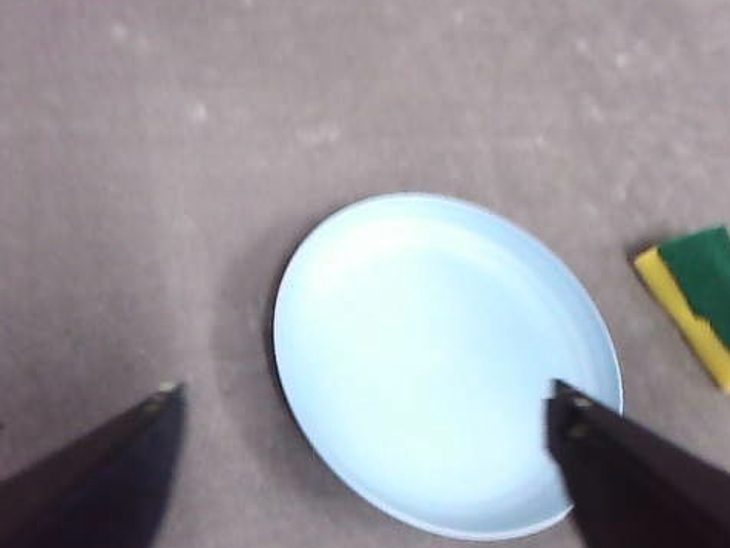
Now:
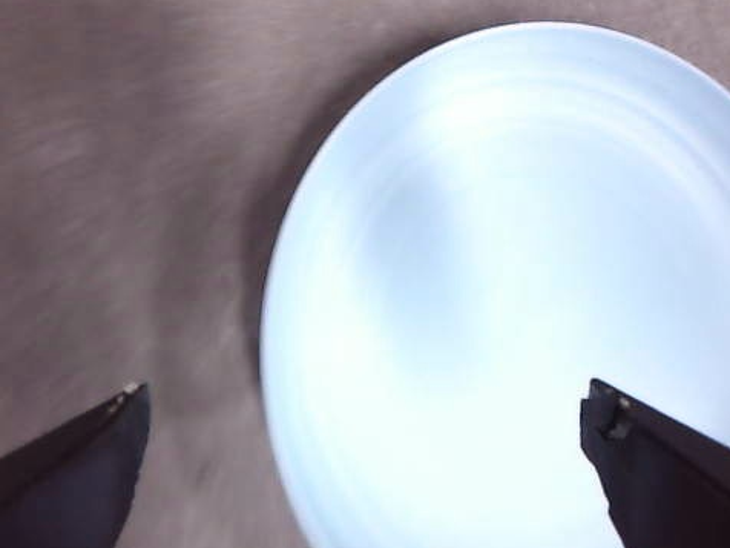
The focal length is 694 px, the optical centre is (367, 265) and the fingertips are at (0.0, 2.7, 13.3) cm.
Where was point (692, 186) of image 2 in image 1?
[526, 296]
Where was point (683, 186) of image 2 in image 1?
[521, 295]
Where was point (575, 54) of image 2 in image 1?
[444, 214]
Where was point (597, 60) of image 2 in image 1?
[463, 221]
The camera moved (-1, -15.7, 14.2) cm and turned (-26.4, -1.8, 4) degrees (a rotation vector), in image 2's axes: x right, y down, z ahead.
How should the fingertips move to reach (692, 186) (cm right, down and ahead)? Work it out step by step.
Same point in image 1: (526, 296)
Lens distortion: small
With the camera's turn undone = (526, 296) rotated by (26.4, 1.8, -4) degrees = (556, -57)
Disparity in y = -57 - 186 = -243 px
Pixels from centre = -57 - 265 = -322 px
Depth = (focal length * move down - pixels from centre * move ahead) / disparity = (694 * (-15.7) - (-322) * 14.2) / (-243) = (-10895.8 - (-4572.4)) / (-243) = -6323.4 / (-243) = 26.0 cm
Right of the camera = (x - centre x) * depth / focal length = (692 - 367) * 26.0 / 694 = 12.2 cm
Down from the camera = (y - centre y) * depth / focal length = (186 - 265) * 26.0 / 694 = -3.0 cm
Offset = (right, down, depth) - fingertips = (12.2, -3.0, 26.0) - (0.0, 2.7, 13.3) = (12.2, -5.7, 12.7) cm
Between the fingers? no
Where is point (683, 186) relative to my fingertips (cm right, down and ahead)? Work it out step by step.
Same point in image 1: (521, 295)
Lens distortion: small
With the camera's turn undone = (521, 295) rotated by (26.4, 1.8, -4) degrees = (550, -57)
Disparity in y = -57 - 186 = -243 px
Pixels from centre = -57 - 265 = -322 px
Depth = (focal length * move down - pixels from centre * move ahead) / disparity = (694 * (-15.7) - (-322) * 14.2) / (-243) = (-10895.8 - (-4572.4)) / (-243) = -6323.4 / (-243) = 26.0 cm
Right of the camera: about 11.7 cm
Down from the camera: about -2.9 cm
Offset = (right, down, depth) - fingertips = (11.7, -2.9, 26.0) - (0.0, 2.7, 13.3) = (11.7, -5.6, 12.7) cm
Between the fingers? no
